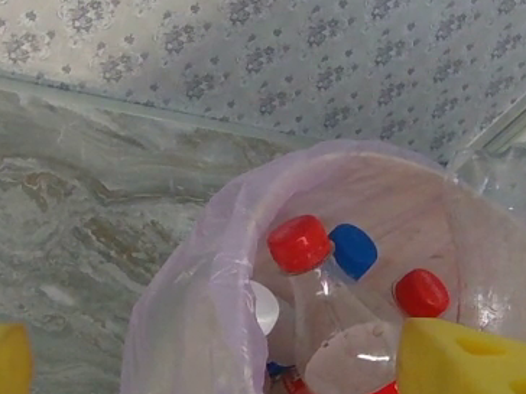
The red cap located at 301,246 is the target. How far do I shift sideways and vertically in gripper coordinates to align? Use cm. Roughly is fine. Right by 5 cm, down by 10 cm.
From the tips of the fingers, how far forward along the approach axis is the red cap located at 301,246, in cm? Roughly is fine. 16 cm.
